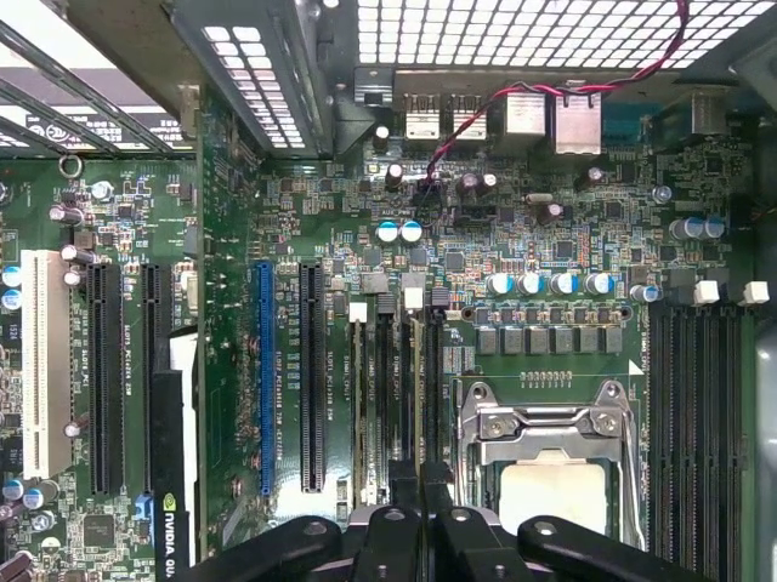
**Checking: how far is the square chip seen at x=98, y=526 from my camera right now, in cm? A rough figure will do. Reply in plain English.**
From where the picture was taken, the square chip seen at x=98, y=526 is about 19 cm away.

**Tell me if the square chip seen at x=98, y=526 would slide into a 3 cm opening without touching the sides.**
Yes.

